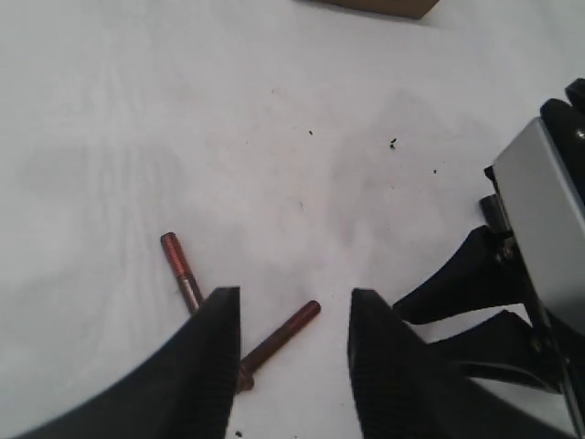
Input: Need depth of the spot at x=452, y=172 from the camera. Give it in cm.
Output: That's 39.4 centimetres.
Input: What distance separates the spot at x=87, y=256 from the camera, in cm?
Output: I'd say 24.0 centimetres.
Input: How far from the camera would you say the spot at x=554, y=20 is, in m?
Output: Approximately 0.592 metres.
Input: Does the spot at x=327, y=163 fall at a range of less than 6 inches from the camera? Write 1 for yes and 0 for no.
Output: 0
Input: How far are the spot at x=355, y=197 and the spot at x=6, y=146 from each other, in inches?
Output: Best guess: 8.7 inches.
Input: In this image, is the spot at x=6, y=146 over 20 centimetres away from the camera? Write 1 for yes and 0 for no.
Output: 1
